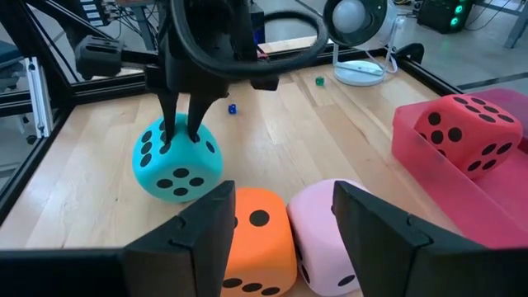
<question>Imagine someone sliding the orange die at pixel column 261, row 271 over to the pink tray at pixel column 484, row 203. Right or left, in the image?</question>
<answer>Right.</answer>
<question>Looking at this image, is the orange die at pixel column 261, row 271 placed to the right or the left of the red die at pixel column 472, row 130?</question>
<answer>Left.</answer>
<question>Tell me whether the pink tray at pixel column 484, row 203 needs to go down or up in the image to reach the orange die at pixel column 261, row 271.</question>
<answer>Down.</answer>
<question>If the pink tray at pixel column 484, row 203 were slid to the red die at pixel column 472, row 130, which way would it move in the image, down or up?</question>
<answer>Up.</answer>
